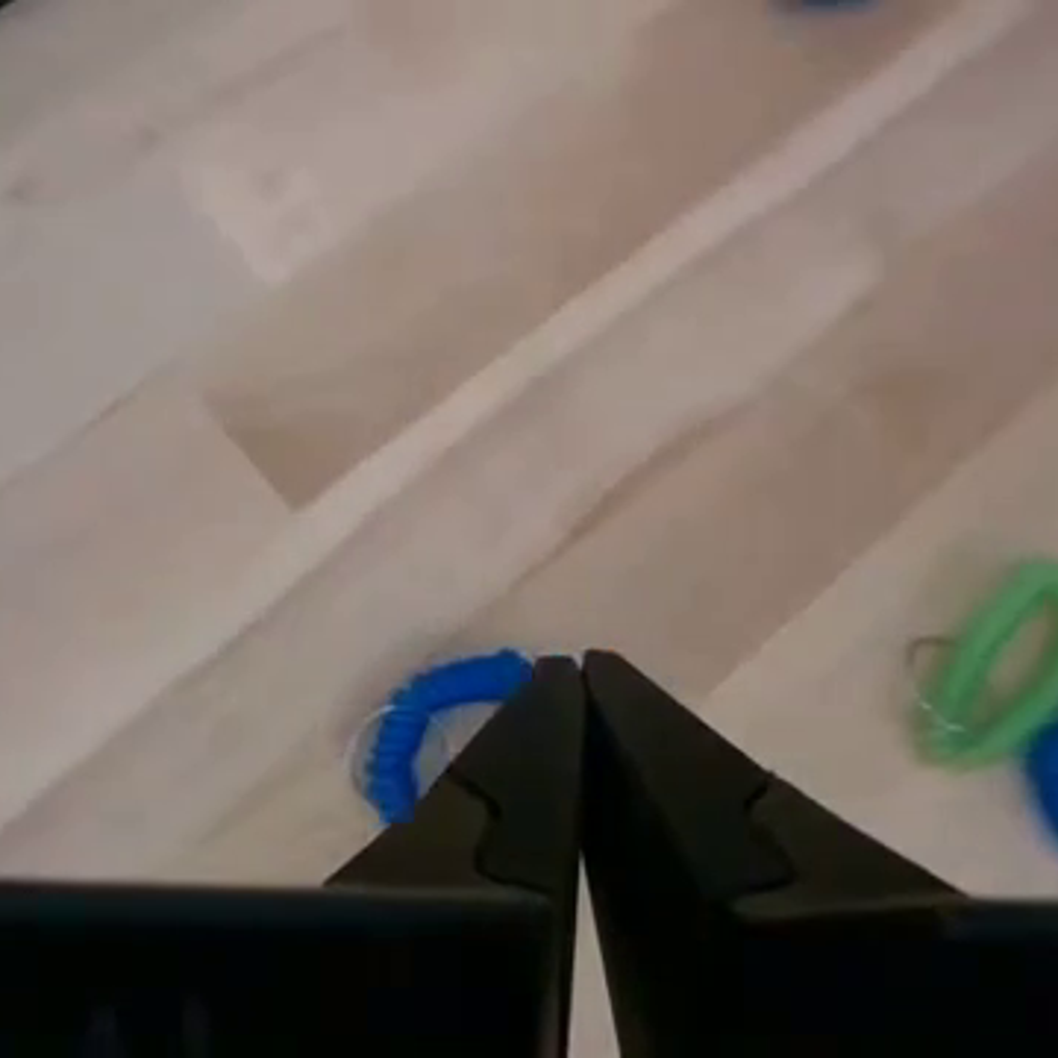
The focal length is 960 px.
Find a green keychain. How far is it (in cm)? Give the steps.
Location: (974, 736)
Edge pixels: (963, 627), (1056, 713)
Apparent size = √((1056 - 963)² + (713 - 627)²) = 127 px
Actual size ≈ 3.1 cm
Distance from the camera = focal length × actual size / apparent size = 960 × 3.1 / 127 = 23.4 cm
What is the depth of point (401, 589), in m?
0.228
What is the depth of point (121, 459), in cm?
22.7
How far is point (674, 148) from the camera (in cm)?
25.4
